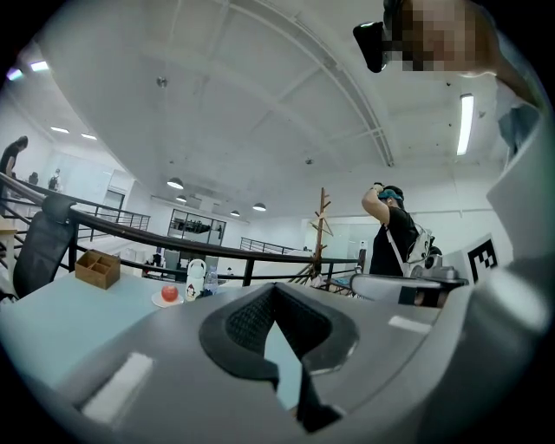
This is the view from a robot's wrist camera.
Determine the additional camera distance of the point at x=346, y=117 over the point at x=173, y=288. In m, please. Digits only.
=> 1.46
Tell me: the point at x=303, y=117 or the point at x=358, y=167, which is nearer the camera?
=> point at x=303, y=117
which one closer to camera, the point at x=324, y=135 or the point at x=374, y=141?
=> point at x=374, y=141
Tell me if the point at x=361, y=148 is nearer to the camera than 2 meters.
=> no
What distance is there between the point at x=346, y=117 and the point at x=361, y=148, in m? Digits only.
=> 0.92
